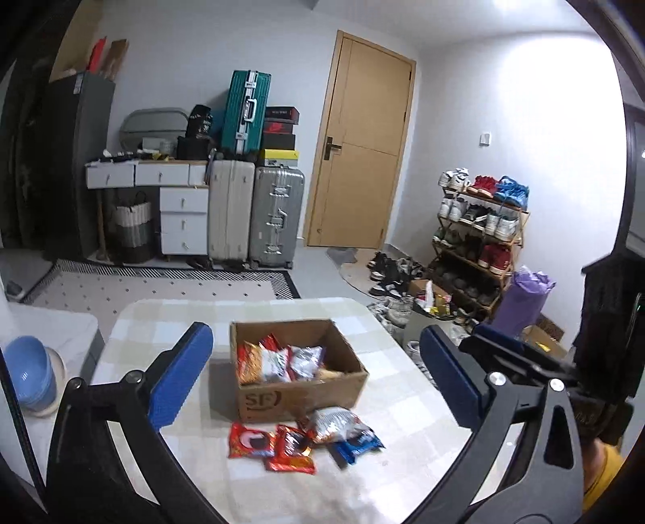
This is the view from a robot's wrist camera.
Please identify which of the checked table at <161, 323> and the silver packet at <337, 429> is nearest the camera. the silver packet
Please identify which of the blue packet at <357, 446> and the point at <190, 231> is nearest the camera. the blue packet at <357, 446>
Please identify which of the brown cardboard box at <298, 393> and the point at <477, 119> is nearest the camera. the brown cardboard box at <298, 393>
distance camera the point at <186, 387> approximately 7.6 centimeters
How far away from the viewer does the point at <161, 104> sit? approximately 149.9 centimeters
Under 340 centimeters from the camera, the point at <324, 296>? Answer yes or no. yes
